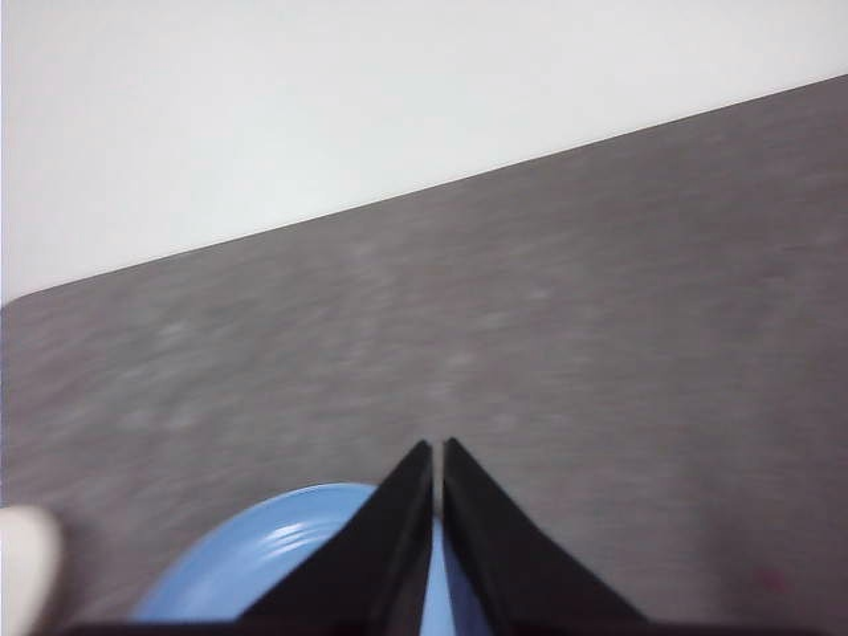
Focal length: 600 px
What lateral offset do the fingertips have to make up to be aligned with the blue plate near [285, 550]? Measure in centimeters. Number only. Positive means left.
9.0
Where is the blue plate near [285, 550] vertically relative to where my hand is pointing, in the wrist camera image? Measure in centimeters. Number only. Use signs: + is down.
18.8
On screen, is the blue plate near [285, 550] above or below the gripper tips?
below
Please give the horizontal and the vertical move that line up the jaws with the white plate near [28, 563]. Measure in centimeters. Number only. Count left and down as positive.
27.8, 23.3
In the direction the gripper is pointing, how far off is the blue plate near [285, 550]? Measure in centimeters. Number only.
17.9
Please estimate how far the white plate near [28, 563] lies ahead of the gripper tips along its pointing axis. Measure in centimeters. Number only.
21.5
